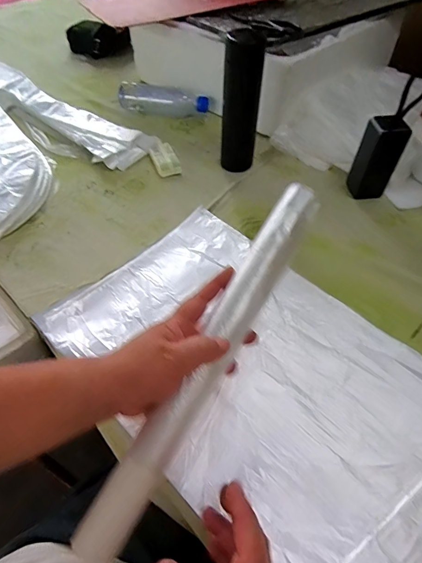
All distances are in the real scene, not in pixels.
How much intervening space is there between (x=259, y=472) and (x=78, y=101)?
0.926m

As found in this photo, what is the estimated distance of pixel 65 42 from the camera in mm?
1149

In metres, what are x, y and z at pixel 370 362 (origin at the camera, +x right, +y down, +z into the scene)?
(0.196, 0.100, 0.439)

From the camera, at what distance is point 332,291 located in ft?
1.680

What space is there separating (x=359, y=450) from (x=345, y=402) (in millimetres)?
52

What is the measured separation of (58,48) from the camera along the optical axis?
116.0cm

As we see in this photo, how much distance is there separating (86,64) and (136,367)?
106.7cm

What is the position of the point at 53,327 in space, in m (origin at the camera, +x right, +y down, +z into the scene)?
(-0.207, 0.061, 0.468)

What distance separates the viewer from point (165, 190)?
666 millimetres

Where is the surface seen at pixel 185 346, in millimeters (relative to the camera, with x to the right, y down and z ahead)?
(-22, 55, 304)

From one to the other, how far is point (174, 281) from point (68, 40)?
0.997 m

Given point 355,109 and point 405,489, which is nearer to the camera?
point 405,489

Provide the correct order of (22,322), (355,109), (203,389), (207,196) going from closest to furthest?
(203,389) → (22,322) → (207,196) → (355,109)

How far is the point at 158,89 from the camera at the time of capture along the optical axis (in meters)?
0.840

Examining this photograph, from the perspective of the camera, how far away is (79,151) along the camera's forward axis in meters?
0.755

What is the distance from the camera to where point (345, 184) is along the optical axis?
26.84 inches

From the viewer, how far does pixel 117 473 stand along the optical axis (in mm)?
302

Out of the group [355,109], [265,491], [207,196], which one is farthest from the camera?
[355,109]

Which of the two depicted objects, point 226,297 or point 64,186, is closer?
point 226,297

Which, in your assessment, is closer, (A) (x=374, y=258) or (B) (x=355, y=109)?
(A) (x=374, y=258)

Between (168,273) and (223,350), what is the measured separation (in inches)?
9.40

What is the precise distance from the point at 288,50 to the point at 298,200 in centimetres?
46.7

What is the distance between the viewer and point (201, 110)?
0.827 metres
